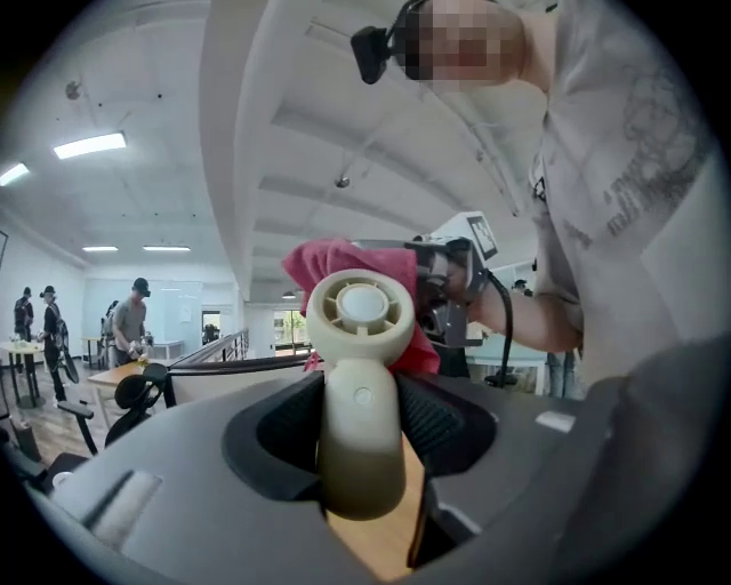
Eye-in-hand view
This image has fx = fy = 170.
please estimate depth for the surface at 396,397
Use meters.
0.084

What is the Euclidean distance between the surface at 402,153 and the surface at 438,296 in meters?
3.135

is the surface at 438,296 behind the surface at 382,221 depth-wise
No.

